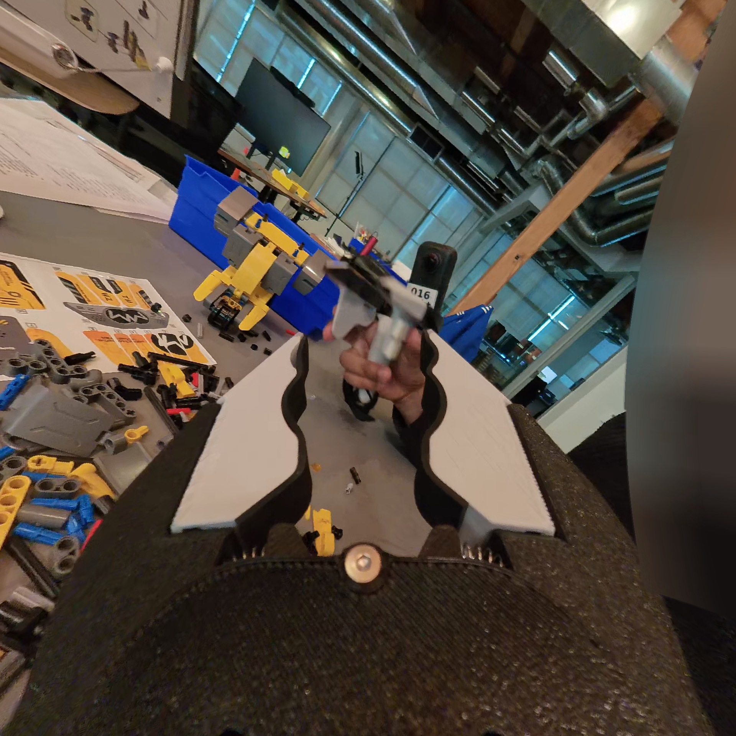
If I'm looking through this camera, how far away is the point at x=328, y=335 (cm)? 32.2 cm.
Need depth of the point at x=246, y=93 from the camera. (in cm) 477.8 cm.
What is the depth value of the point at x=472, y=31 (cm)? 336.4 cm.
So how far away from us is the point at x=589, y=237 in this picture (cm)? 348.2 cm.
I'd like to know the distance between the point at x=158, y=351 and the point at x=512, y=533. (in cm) 28.5 cm.
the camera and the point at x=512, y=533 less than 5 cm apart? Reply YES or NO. NO.
